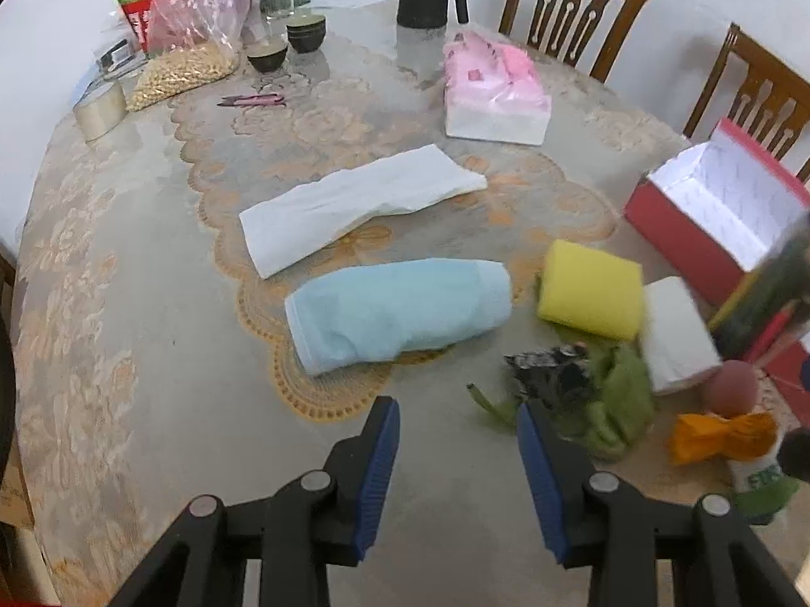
Relative to where the blue towel at pixel column 351, row 315 is, is the pink tissue pack farther from the lens or closer to it?
(1) farther (2) closer
-> 1
Which way, left or right, should the blue towel at pixel column 351, row 315 be dragged across the image to reach the pink tissue pack?
(1) left (2) right
-> 2
If the long white cloth at pixel column 285, row 228 stays put, which way does the pink tissue pack go to reach it, right or left?
(1) left (2) right
-> 1
The blue towel at pixel column 351, row 315 won't move. To reach it, does the pink tissue pack go up or down in the image?
(1) down (2) up
-> 1
Down or up in the picture: which way must the long white cloth at pixel column 285, row 228 go to end up at the pink tissue pack?
(1) down (2) up
-> 2
